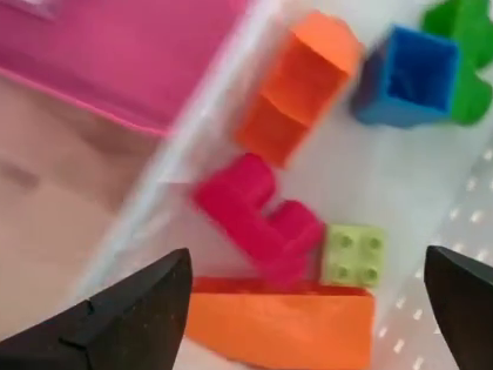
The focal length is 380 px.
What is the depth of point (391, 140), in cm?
22.1
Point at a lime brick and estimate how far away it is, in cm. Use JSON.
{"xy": [353, 254], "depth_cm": 20.7}
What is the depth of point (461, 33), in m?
0.183
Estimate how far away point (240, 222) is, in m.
0.184
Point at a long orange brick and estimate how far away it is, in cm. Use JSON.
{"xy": [281, 328], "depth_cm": 19.1}
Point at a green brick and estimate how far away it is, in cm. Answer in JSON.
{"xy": [470, 44], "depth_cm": 18.7}
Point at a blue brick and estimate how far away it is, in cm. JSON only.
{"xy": [411, 75], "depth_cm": 18.8}
